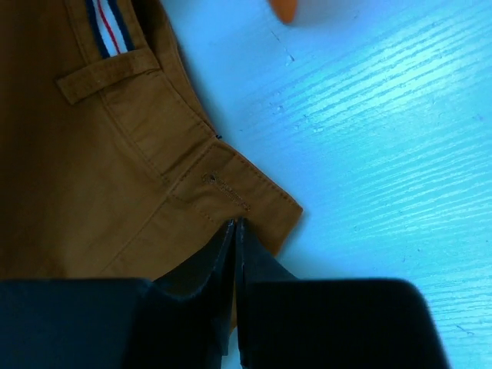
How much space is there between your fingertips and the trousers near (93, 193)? Around 89 mm.
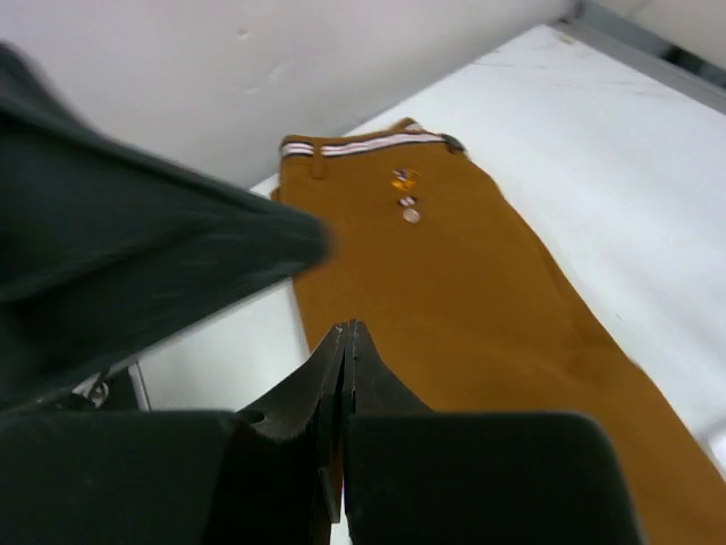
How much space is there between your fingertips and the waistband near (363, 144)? Around 413 mm.
